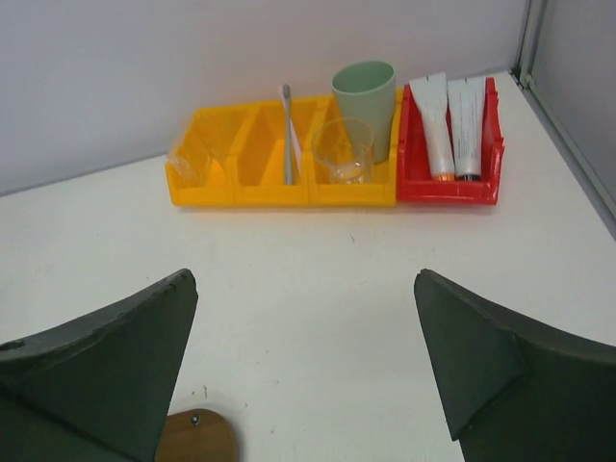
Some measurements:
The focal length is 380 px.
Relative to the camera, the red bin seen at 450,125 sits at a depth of 50.9 cm.
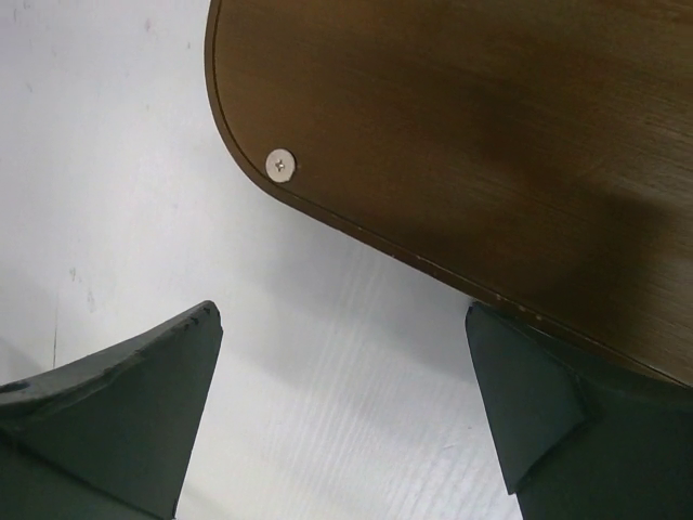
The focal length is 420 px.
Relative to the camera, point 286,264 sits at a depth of 18.1 cm.
